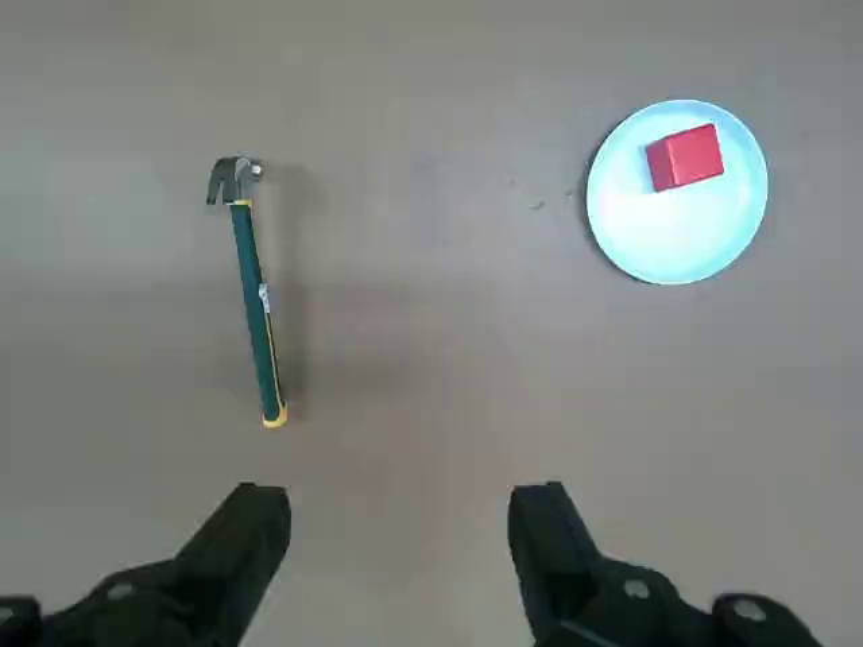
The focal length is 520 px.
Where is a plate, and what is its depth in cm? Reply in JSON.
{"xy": [676, 236], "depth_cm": 54.9}
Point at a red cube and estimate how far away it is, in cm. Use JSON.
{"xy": [684, 158], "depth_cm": 49.5}
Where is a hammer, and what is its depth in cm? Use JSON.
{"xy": [232, 174], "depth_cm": 49.6}
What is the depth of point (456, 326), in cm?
57.1
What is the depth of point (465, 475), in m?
0.599
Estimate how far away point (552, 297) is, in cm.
56.4
